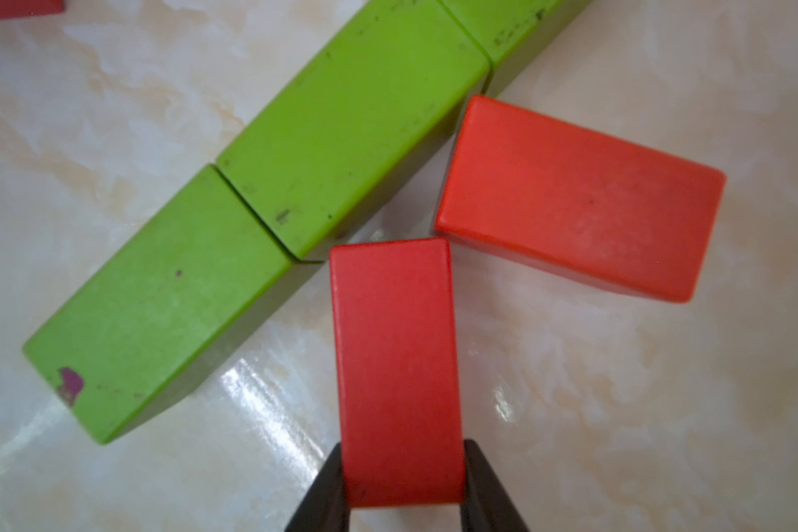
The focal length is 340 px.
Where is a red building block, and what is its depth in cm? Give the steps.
Position in the image: (588, 207)
Opposite edges: (451, 164), (707, 243)
Size in the image = sqrt((707 - 451)^2 + (243 - 164)^2) = 268 px
True size: about 6.0 cm
Depth = focal length * true size / size in the image = 340 * 6.0 / 268 = 7.6 cm
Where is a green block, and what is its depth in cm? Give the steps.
Position in the image: (182, 295)
Opposite edges: (70, 405), (258, 220)
Size in the image = sqrt((258 - 70)^2 + (405 - 220)^2) = 264 px
True size: about 6.0 cm
Depth = focal length * true size / size in the image = 340 * 6.0 / 264 = 7.7 cm
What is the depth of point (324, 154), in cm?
7.7
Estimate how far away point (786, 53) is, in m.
0.110
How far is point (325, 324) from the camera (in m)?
0.111
